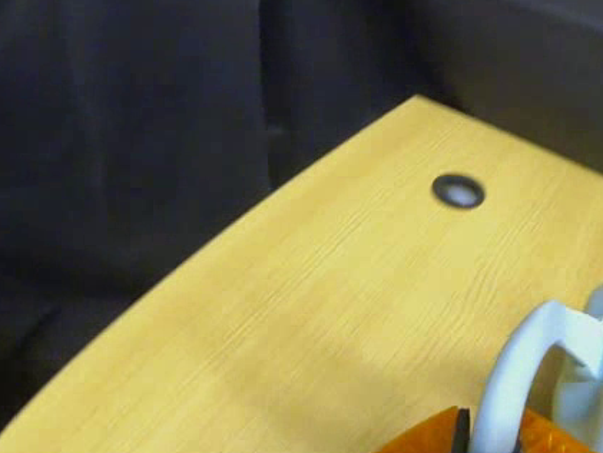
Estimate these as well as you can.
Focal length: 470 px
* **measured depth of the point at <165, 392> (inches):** 10.7
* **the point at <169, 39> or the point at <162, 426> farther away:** point at <169, 39>
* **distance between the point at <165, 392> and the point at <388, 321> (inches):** 6.5
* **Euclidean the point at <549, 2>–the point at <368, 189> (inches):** 10.5
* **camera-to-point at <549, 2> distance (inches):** 13.1
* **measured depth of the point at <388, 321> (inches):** 11.9
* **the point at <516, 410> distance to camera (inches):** 4.3
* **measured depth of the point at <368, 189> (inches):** 15.5
